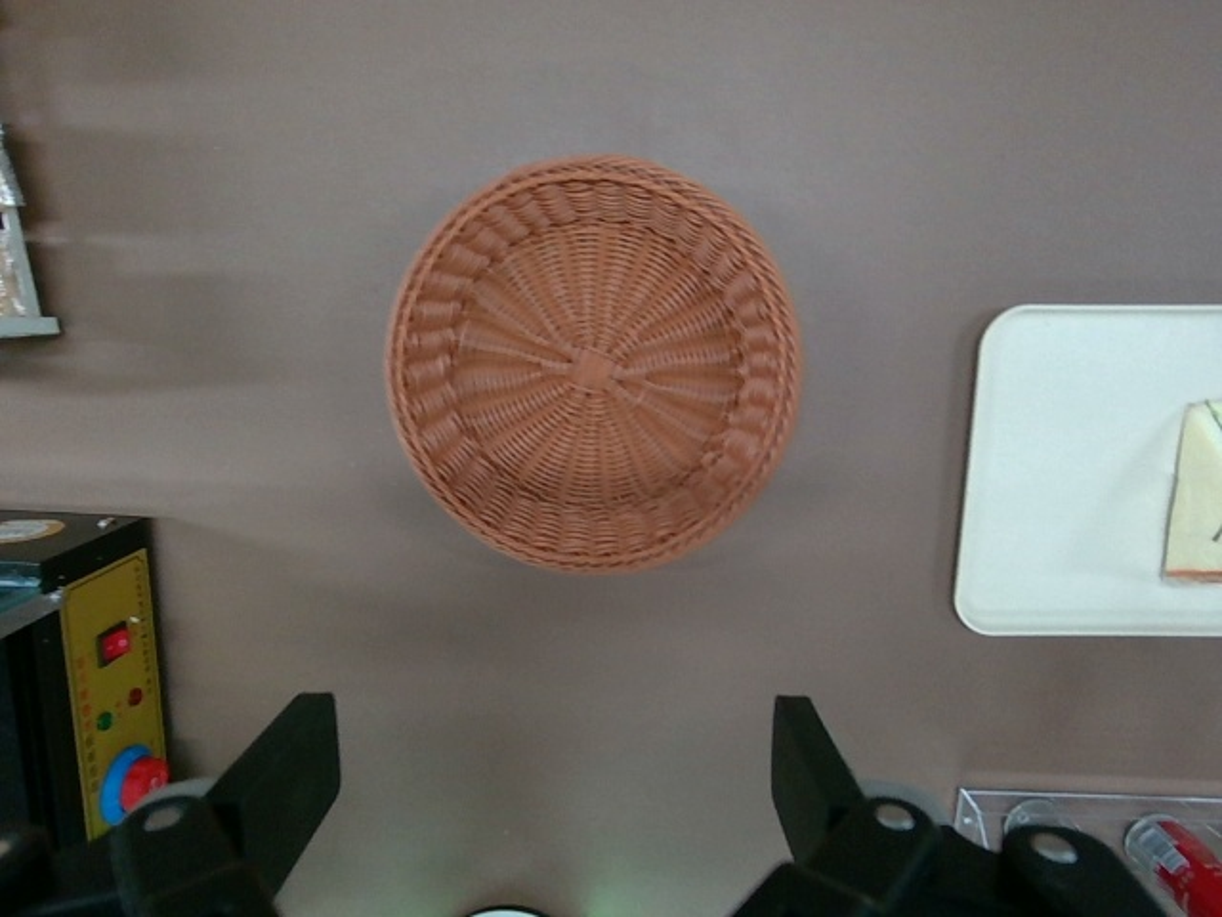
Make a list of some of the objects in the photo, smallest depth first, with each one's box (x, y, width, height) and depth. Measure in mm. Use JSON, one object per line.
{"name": "black and yellow machine", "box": [0, 510, 170, 336], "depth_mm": 535}
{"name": "round wicker basket", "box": [388, 157, 412, 414], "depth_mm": 565}
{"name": "white rectangular tray", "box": [955, 306, 267, 330], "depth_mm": 573}

